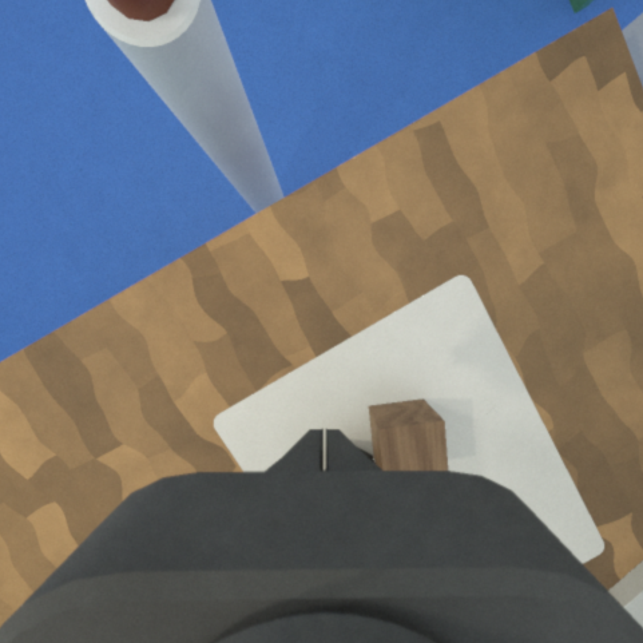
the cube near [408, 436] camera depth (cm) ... 26.3
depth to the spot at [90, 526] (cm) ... 32.7
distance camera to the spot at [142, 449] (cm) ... 32.0
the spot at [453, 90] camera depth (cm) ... 105.3
